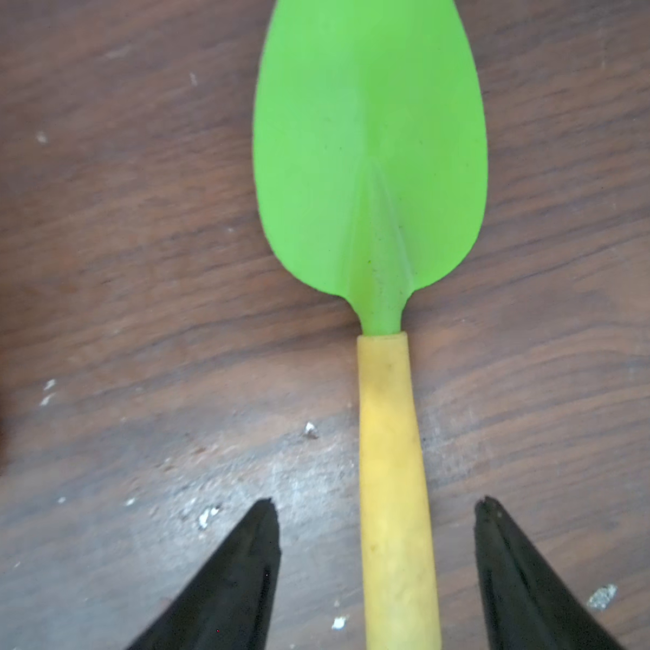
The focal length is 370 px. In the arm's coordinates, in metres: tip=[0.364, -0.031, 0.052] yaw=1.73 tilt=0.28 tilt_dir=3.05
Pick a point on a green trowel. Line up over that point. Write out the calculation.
Green trowel: pixel (369, 129)
Where the gripper would land: (367, 474)
Gap right in the image ≈ 0.001 m
Gap up in the image ≈ 0.100 m
Image right, in the arm's axes = (cos(yaw), sin(yaw)) = (cos(1.73), sin(1.73)) = (-0.159, 0.987)
Image up, in the arm's axes = (-sin(yaw), cos(yaw)) = (-0.987, -0.159)
Move = gap right * image right + gap up * image up = 0.001 * (-0.159, 0.987) + 0.100 * (-0.987, -0.159) = (-0.099, -0.015) m
Goal = tip + move = (0.364, -0.031) + (-0.099, -0.015) = (0.265, -0.046) m
Distance to move = sqrt((-0.099)^2 + (-0.015)^2) = 0.100 m
Already lined up (within 0.02 m)? 0.100 >= 0.02, so no
